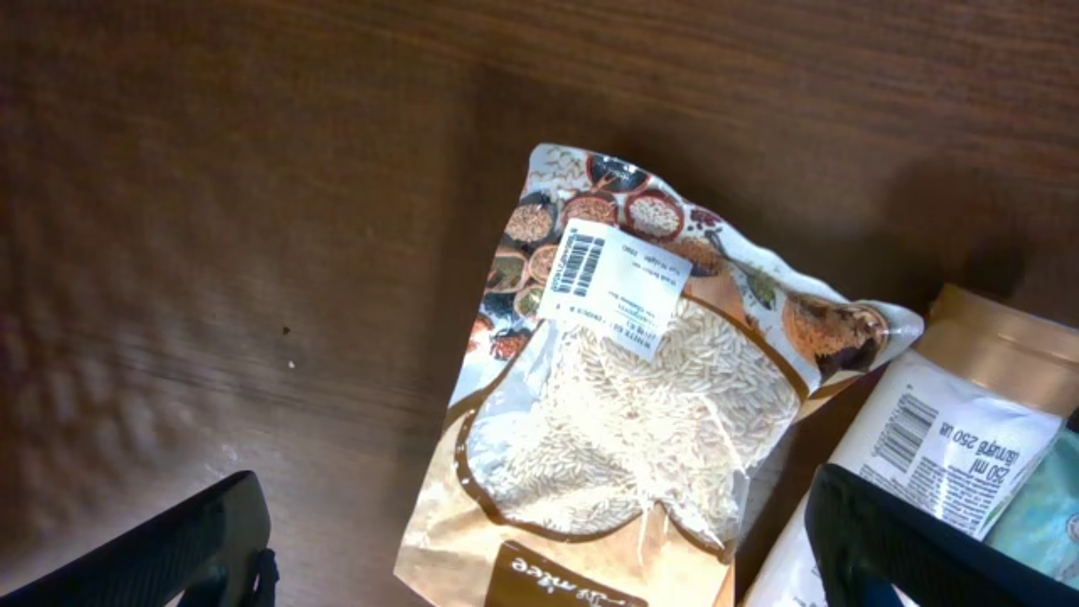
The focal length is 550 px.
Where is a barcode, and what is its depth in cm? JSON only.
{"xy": [907, 427], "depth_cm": 18.4}
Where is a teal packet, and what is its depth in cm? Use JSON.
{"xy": [1036, 531], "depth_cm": 20.4}
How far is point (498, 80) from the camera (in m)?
0.203
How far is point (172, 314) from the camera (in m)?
0.249
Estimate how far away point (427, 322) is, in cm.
23.5
